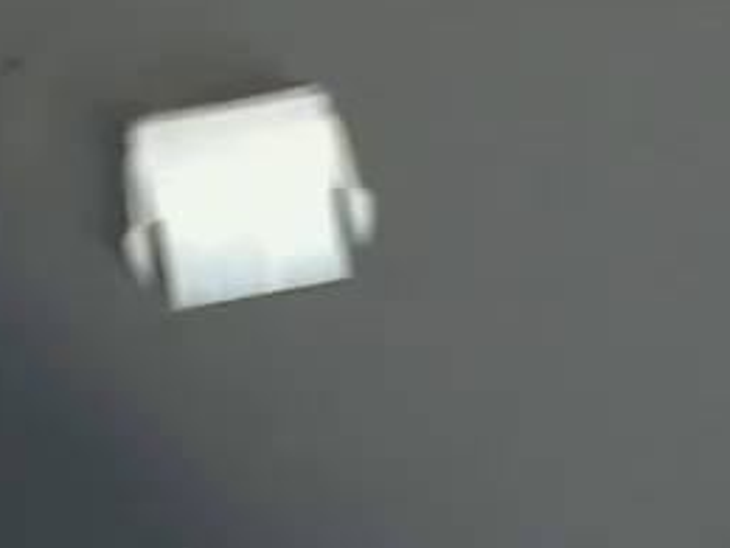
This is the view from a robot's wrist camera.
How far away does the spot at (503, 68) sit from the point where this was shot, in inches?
around 8.9 inches
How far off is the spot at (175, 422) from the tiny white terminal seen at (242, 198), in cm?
around 3.5 centimeters
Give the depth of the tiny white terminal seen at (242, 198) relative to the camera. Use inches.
around 8.3 inches
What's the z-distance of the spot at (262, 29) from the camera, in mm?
around 219 millimeters
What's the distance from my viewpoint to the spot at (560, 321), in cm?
around 23.3 centimeters
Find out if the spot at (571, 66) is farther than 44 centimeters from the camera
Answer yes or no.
no
